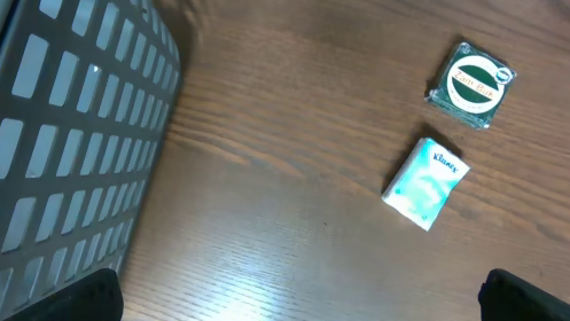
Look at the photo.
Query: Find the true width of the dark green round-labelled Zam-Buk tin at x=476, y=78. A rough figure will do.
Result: about 6cm
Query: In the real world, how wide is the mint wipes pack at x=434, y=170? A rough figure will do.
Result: about 5cm
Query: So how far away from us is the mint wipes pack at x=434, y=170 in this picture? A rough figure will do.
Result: about 35cm
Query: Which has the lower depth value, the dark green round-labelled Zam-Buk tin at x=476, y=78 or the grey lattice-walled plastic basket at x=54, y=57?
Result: the grey lattice-walled plastic basket
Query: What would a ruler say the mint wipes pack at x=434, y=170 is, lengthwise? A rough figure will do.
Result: about 7cm
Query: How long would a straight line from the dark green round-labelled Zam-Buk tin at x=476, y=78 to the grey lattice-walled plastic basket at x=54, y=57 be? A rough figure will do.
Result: about 34cm
